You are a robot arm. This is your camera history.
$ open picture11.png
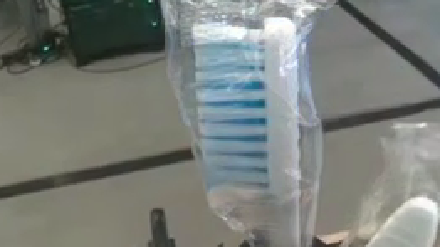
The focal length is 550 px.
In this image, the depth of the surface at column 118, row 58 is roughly 2.8 m.
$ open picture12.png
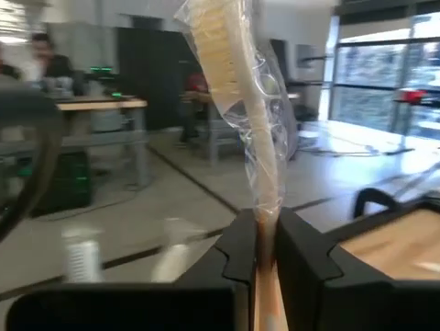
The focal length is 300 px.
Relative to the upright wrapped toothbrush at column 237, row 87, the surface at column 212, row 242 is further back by 1.9 m.
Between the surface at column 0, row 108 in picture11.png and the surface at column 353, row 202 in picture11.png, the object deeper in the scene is the surface at column 0, row 108 in picture11.png.
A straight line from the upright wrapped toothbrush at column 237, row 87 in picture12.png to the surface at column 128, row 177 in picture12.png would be 3.4 m long.
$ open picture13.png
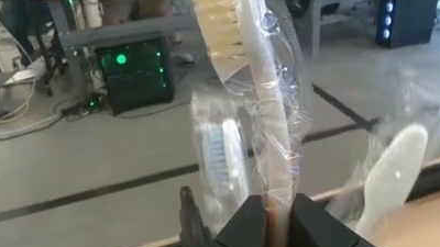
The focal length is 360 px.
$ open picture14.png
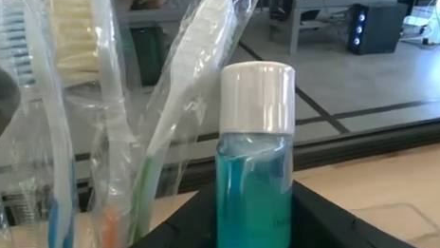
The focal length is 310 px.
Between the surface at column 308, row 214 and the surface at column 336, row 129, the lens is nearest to the surface at column 308, row 214.
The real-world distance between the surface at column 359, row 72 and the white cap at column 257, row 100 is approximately 3.2 m.
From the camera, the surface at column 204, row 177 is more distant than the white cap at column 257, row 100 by 0.2 m.
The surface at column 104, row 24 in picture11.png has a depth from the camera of 2.7 m.
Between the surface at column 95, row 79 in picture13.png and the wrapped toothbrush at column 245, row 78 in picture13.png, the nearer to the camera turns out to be the wrapped toothbrush at column 245, row 78 in picture13.png.
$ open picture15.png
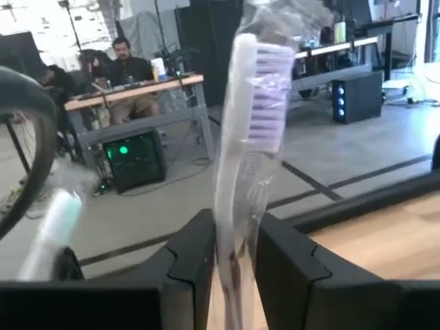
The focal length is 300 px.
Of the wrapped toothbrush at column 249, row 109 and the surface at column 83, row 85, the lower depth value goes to the wrapped toothbrush at column 249, row 109.
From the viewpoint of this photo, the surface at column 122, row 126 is 2.7 m away.
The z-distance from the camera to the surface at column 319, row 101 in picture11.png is 2.2 m.
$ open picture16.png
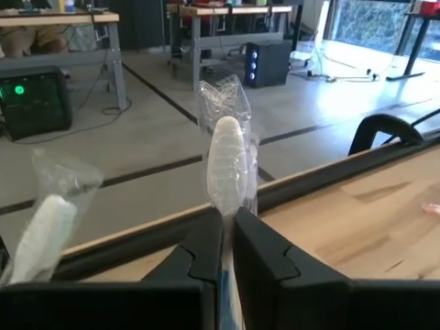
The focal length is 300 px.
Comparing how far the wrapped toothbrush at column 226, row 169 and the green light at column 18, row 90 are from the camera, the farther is the green light.
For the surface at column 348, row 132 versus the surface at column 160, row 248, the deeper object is the surface at column 348, row 132.
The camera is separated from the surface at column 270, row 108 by 3.0 m.
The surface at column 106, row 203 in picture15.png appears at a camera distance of 2.6 m.
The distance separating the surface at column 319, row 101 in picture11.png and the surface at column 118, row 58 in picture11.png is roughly 1.1 m.
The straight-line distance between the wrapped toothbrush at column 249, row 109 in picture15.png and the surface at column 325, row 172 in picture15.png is 2.5 m.
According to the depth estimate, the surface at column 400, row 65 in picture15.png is 4.6 m from the camera.
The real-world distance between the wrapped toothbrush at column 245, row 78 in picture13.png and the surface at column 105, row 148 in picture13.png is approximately 2.3 m.
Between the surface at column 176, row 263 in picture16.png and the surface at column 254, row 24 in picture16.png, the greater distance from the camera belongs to the surface at column 254, row 24 in picture16.png.
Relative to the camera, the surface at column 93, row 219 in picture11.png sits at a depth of 1.8 m.
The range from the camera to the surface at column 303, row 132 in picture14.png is 2.0 m.
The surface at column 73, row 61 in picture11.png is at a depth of 2.8 m.
